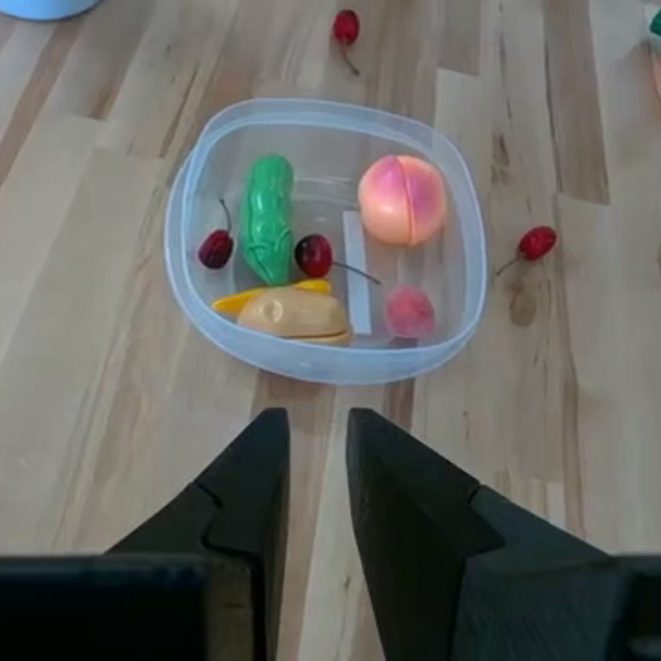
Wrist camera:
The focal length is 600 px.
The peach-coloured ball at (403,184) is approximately 51 mm in width.
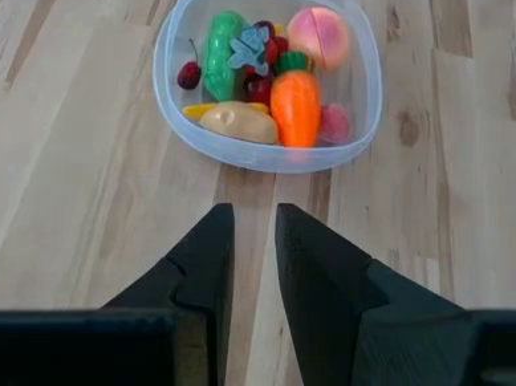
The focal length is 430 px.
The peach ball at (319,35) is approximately 53 mm in width.
